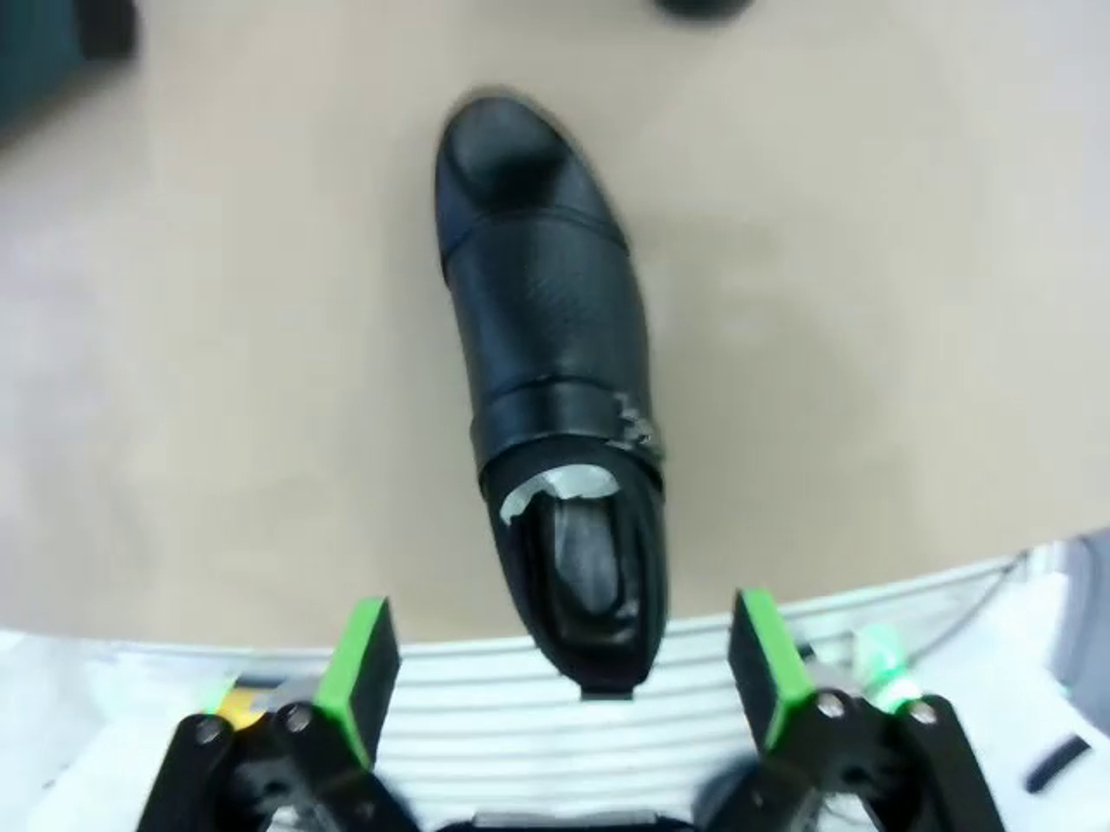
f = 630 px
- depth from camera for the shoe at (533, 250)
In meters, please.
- Relative to the camera, the shoe at (533, 250) sits at a depth of 0.25 m.
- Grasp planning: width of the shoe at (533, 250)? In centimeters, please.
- Measured across, the shoe at (533, 250) comes to 7 cm.
